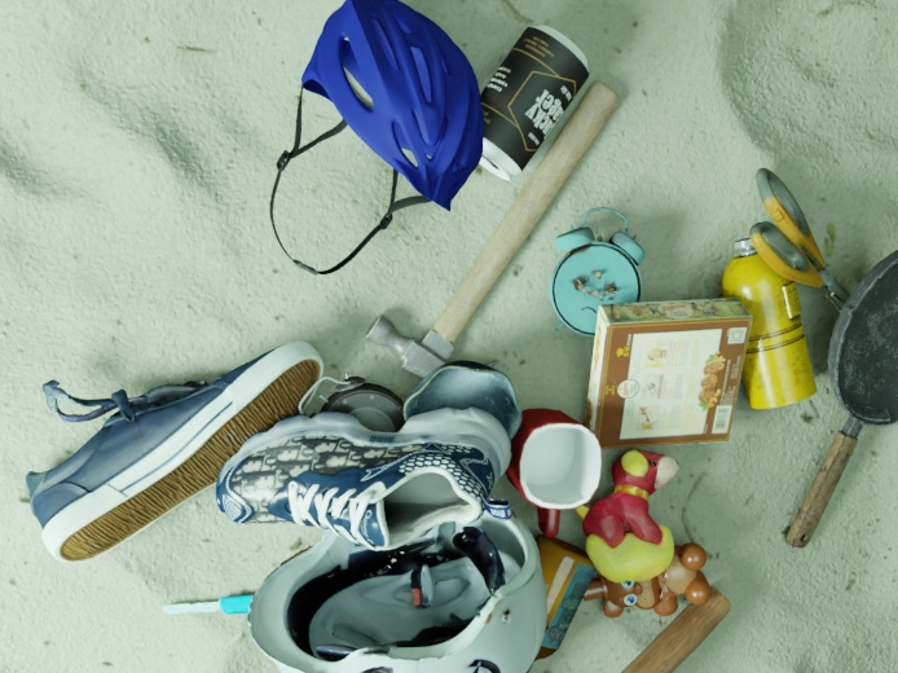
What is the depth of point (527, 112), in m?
1.055
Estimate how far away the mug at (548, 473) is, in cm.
114.9
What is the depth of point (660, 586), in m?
1.177
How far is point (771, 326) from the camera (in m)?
1.145
